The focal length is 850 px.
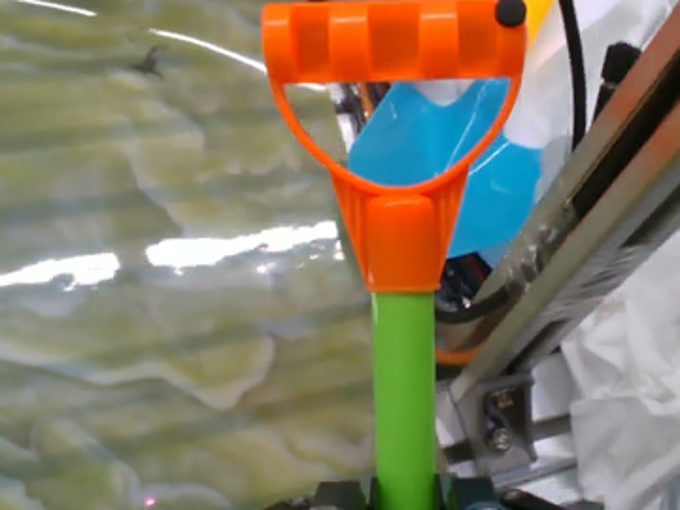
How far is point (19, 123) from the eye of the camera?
435 mm

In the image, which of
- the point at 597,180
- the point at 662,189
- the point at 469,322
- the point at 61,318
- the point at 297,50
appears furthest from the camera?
the point at 61,318

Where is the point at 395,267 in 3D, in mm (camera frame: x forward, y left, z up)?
(148, -10, -2)

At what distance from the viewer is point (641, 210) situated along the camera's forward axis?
23.2 cm

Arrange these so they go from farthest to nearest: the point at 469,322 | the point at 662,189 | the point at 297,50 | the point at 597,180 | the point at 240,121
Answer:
1. the point at 240,121
2. the point at 469,322
3. the point at 597,180
4. the point at 662,189
5. the point at 297,50

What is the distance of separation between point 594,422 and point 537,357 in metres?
0.054

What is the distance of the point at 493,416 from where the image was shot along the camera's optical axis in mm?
388

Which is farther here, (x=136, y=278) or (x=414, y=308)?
(x=136, y=278)

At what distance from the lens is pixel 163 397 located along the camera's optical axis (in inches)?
15.16

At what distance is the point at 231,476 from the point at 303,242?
119 millimetres

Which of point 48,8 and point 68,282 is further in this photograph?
point 48,8

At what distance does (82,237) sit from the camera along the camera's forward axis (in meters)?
0.414

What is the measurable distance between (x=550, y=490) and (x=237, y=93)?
10.17 inches

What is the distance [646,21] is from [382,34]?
32.2 centimetres

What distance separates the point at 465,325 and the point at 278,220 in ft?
0.387

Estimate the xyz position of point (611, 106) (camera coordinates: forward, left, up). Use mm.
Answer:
(228, -74, 41)

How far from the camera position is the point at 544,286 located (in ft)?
0.948

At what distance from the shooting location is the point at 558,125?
466mm

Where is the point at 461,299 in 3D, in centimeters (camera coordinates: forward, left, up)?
(41.3, -5.9, -2.2)

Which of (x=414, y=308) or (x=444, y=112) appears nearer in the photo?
(x=414, y=308)

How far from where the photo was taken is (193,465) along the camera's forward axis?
37.4cm

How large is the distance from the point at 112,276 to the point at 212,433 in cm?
8.8

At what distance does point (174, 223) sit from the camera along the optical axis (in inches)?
16.67
